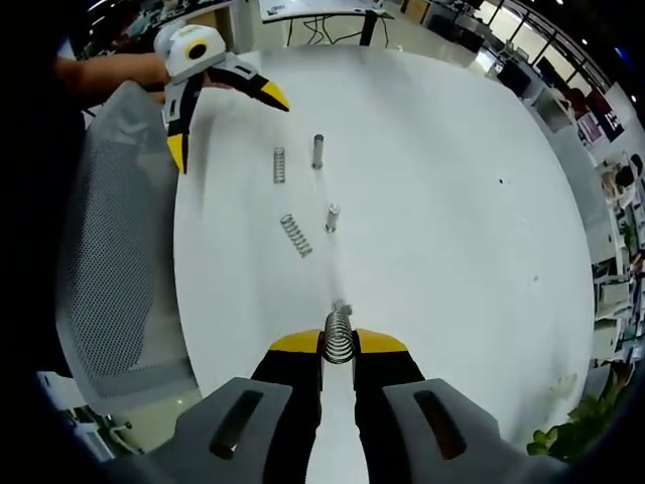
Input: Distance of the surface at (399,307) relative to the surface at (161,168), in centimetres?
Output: ~40.7 cm
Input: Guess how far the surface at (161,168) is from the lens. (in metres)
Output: Maybe 0.252 m.
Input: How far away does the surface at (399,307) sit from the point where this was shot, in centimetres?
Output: Maybe 23.9 cm.
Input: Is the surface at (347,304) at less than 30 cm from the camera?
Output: yes
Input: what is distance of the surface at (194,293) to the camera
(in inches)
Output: About 8.6 in.
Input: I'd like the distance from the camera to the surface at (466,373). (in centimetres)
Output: Roughly 21.7 cm from the viewpoint.
